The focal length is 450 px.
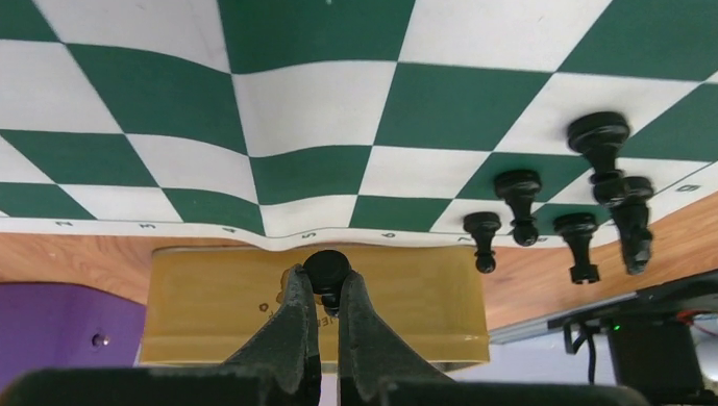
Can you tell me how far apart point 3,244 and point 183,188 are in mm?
141

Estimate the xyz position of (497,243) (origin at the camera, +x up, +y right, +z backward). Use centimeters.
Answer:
(-2.0, 6.8, -22.6)

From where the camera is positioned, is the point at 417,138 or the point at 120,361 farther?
the point at 120,361

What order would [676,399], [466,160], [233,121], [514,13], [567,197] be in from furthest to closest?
[676,399] → [567,197] → [466,160] → [233,121] → [514,13]

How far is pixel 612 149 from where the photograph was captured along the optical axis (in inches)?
4.83

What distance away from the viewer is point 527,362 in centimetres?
68.9

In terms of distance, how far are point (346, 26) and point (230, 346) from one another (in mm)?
168

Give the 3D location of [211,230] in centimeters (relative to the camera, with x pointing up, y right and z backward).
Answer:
(-1.3, -6.9, -20.6)

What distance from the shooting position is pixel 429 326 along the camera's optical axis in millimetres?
213

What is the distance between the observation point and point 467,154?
143 mm

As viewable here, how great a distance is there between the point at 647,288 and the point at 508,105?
1.032 ft

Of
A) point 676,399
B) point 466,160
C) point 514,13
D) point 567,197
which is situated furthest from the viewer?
point 676,399

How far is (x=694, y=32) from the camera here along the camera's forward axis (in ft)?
0.317

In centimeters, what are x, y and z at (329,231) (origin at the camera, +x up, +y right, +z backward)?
(-1.3, -1.4, -20.6)

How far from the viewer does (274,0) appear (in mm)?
85

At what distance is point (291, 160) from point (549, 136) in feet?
0.253

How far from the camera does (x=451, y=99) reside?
0.117m

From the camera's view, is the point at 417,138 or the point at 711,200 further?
the point at 711,200

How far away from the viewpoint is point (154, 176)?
0.153 m

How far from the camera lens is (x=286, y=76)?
10.6cm

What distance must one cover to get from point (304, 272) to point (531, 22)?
0.287 ft

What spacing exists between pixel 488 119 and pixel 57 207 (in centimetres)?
17.0
